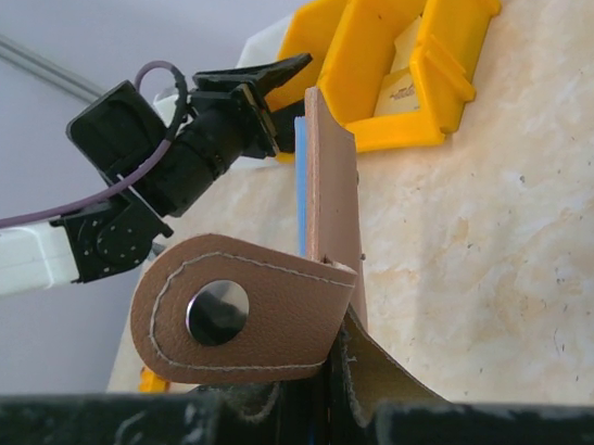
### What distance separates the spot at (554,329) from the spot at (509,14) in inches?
Close to 11.1 inches.

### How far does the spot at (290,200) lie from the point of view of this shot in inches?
Maybe 22.3 inches.

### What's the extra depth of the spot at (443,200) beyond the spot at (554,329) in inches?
It's 4.3 inches deeper.

